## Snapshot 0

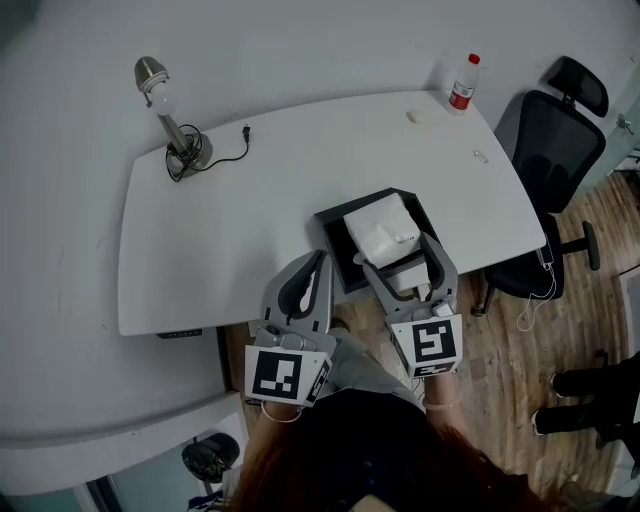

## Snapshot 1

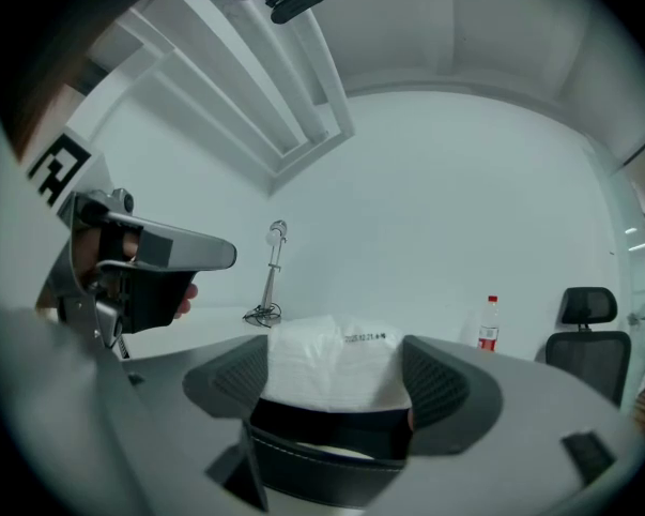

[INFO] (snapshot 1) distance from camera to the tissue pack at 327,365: 7.9 cm
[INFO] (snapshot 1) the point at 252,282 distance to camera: 95.9 cm
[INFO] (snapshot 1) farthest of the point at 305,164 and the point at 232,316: The point at 305,164
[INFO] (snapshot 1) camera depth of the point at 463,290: 50.3 cm
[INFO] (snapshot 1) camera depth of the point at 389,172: 72.0 cm
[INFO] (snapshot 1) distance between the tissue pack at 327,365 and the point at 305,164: 112.2 cm
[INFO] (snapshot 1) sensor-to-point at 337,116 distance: 75.6 cm
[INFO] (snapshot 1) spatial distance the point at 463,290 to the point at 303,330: 70.6 cm
